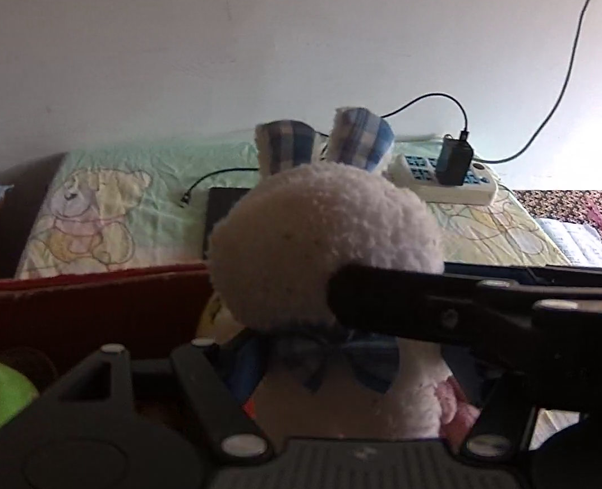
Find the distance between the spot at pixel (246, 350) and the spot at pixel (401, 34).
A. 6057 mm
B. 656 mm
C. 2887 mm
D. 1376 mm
B.
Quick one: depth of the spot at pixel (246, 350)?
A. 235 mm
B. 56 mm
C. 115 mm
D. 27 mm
C.
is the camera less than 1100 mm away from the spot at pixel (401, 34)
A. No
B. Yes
B.
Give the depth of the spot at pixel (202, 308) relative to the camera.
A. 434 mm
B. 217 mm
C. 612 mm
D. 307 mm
D.
